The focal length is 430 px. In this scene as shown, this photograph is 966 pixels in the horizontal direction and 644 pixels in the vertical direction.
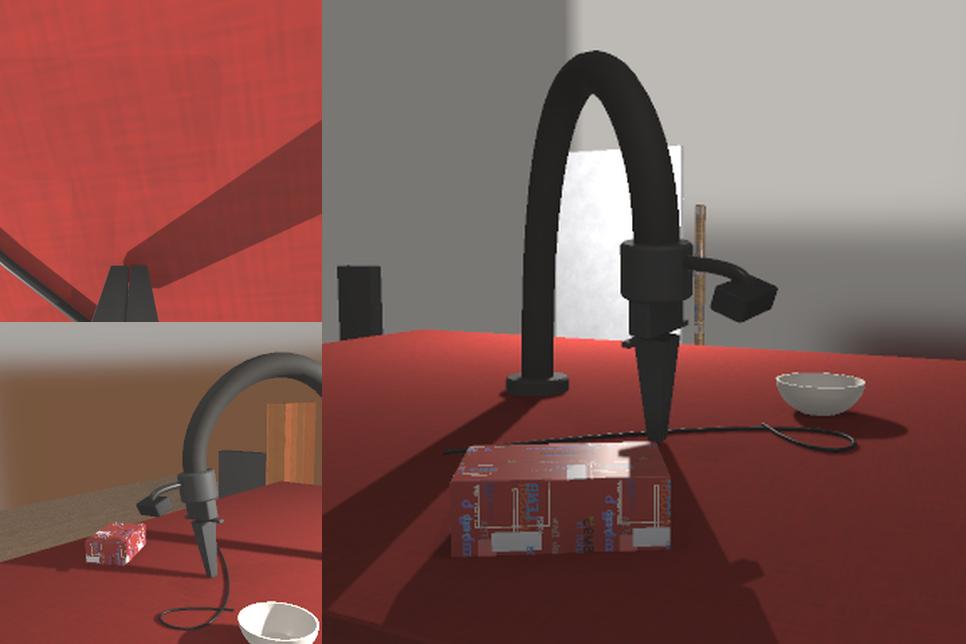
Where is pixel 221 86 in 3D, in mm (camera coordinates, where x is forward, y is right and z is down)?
(144, 20, -25)

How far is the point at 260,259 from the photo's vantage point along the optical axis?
0.166 metres

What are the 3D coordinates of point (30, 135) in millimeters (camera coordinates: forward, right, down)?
(156, -48, -9)

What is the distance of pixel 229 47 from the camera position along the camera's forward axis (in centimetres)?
13.9

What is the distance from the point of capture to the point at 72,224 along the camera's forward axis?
168 millimetres

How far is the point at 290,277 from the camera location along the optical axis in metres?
0.168

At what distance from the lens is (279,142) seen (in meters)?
0.149

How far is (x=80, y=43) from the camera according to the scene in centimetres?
14.3

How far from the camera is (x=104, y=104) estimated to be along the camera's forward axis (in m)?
0.150

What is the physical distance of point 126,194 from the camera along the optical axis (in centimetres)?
16.1

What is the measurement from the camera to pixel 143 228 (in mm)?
166
